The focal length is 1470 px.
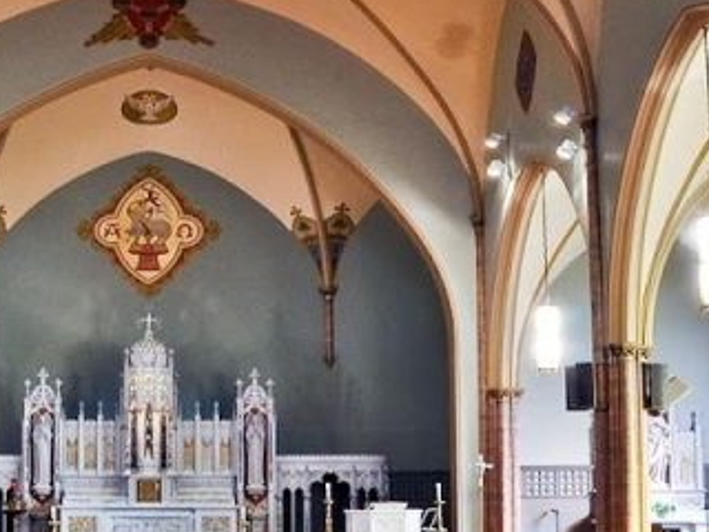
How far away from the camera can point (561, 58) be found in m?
18.3

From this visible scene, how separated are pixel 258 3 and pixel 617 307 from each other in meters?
8.20

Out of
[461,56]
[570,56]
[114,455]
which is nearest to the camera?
[570,56]

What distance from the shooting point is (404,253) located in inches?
1078

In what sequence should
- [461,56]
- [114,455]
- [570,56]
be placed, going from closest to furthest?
1. [570,56]
2. [461,56]
3. [114,455]

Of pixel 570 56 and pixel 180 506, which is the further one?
pixel 180 506

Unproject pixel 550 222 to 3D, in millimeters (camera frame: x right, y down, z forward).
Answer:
(2991, -654, 23591)

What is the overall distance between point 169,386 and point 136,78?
538 centimetres

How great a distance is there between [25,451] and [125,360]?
2.61 metres

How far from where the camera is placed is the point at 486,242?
75.6 ft

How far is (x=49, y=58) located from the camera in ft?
74.2

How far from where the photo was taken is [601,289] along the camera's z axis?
673 inches

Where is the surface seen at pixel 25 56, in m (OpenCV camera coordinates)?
(-5.09, -3.26, 22.48)

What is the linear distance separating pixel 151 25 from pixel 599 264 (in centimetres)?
890

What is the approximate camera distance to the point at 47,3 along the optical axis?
21.9m

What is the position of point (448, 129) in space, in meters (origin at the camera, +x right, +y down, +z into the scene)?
(1.35, -2.01, 22.39)

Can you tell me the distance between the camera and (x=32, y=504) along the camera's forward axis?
24530 mm

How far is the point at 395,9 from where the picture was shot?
20.8m

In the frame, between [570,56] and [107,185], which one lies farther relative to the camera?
[107,185]

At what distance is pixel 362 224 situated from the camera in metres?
27.4

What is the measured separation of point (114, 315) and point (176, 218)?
221 cm

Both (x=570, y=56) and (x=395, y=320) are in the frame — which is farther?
(x=395, y=320)

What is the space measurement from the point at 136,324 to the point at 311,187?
4098 mm
